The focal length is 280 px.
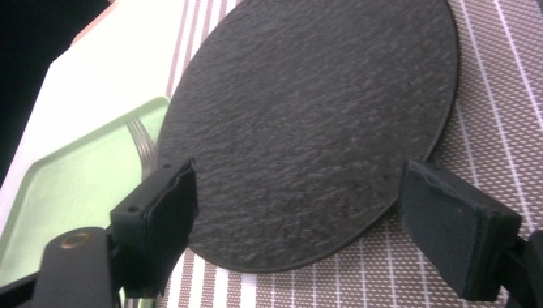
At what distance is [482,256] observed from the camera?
0.200 feet

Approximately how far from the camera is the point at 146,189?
0.077 metres

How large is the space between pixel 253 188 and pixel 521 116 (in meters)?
0.133

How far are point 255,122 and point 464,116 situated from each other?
0.120m

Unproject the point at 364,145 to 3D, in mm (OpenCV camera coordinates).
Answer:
(45, -4, 138)

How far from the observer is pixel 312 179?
15.0 cm

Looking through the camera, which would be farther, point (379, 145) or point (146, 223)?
point (379, 145)

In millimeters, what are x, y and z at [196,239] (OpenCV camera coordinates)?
(-45, 52, 171)

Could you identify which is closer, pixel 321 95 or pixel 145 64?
pixel 321 95

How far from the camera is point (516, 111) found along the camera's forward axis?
0.120 meters

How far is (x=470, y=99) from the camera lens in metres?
0.132

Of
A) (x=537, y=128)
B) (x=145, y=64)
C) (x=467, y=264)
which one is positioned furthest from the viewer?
(x=145, y=64)

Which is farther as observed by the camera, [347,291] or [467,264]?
[347,291]

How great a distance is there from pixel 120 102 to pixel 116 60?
0.338 ft

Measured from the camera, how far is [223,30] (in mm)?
238

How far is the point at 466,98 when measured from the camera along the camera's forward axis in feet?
0.436

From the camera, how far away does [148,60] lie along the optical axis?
35.5 cm

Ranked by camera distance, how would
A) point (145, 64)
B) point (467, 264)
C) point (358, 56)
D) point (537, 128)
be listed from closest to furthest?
point (467, 264), point (537, 128), point (358, 56), point (145, 64)

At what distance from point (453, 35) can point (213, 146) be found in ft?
0.509

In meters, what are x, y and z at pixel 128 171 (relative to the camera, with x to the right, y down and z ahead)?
(-0.144, 0.018, 0.284)

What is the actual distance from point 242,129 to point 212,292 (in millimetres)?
109

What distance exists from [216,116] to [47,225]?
303mm

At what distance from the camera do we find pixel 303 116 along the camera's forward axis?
0.173 m
